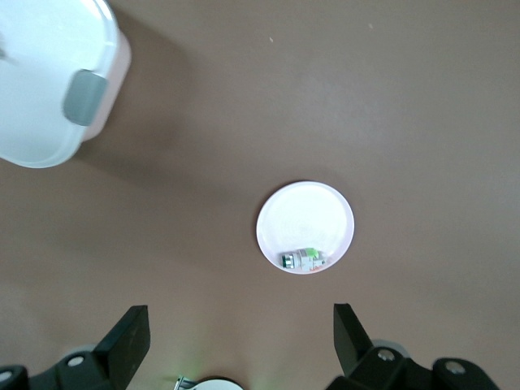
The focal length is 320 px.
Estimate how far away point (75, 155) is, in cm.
55.2
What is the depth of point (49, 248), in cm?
59.4
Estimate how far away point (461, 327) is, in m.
0.69
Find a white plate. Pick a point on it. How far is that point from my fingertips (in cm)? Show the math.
Where the fingertips would meet: at (241, 310), depth ≈ 16.4 cm
White plate: at (305, 214), depth ≈ 59.9 cm
Forward = object depth − fingertip depth = 59.9 − 16.4 = 43.5 cm
Right of the fingertips ≈ 9.5 cm
Down from the fingertips ≈ -2.4 cm
Straight-line distance = √(forward² + right² + down²) = √(43.5² + 9.5² + (-2.4)²) = 44.6 cm
